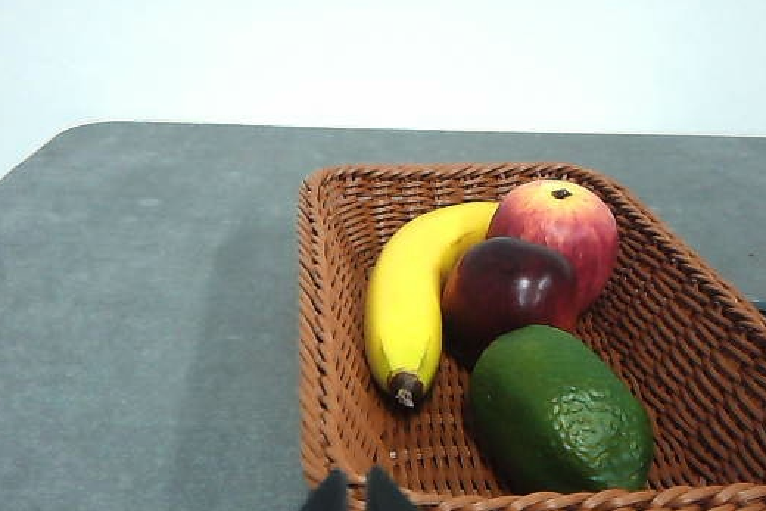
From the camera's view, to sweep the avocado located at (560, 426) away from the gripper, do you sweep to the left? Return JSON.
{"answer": "no"}
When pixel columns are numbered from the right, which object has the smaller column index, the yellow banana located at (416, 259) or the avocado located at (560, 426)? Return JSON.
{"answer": "the avocado"}
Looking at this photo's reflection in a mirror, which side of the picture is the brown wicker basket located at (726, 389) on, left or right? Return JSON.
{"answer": "left"}
